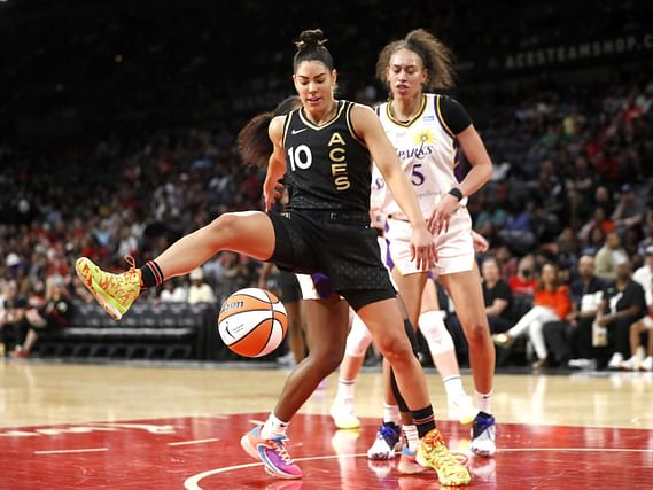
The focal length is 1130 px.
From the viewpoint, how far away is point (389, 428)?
19.0 feet

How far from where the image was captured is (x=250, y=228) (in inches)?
189

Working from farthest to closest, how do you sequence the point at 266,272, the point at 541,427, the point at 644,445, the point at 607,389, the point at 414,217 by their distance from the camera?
the point at 266,272 > the point at 607,389 > the point at 541,427 > the point at 644,445 > the point at 414,217

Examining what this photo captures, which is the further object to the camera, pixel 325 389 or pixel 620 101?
pixel 620 101

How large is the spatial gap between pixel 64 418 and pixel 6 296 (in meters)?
12.7

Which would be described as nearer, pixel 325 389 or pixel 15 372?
pixel 325 389

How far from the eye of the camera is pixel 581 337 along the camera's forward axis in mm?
13454

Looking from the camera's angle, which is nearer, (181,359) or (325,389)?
(325,389)

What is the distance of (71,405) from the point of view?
31.1 feet

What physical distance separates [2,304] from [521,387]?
1244cm

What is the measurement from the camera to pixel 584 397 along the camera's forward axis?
9.52 meters

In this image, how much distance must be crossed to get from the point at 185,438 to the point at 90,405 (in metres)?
3.03

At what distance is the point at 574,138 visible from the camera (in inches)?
752

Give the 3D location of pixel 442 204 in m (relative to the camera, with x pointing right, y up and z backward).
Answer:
(0.57, 0.20, -5.60)

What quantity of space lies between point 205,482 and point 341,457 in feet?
3.50

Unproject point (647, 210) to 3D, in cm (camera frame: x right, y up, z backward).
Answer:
(456, 49, -1607)

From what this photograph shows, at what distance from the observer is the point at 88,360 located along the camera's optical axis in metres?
18.2

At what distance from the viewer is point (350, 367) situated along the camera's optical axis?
24.2 ft

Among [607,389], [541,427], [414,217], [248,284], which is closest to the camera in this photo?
[414,217]

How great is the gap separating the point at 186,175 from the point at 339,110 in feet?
67.9

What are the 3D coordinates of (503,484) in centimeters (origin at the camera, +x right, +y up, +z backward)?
(74, -100, -474)

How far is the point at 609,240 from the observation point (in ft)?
47.1

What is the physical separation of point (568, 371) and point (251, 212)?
8.96 meters
